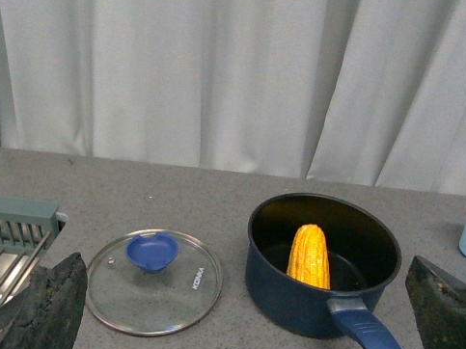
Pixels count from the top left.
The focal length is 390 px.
From the hand's current position, the corn seen at (308,264) is to the right.
With the gripper as reference, the pot seen at (364,249) sits to the right.
The axial distance from the jaws to the corn seen at (308,264) is 25.2 cm.
